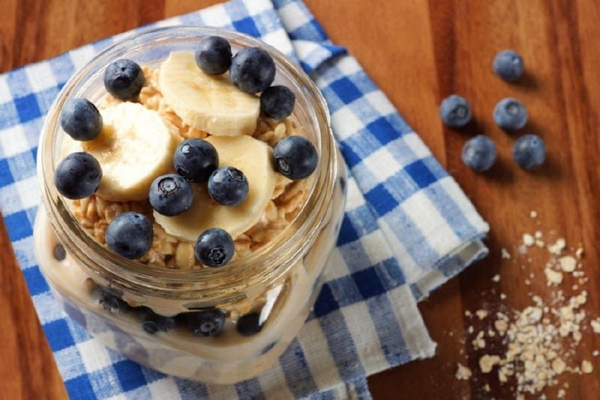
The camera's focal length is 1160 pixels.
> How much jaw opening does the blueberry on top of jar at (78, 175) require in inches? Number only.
0.6
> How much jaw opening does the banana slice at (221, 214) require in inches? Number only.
1.4
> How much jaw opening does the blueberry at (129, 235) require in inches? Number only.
0.5
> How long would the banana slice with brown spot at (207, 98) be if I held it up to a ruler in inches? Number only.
1.3
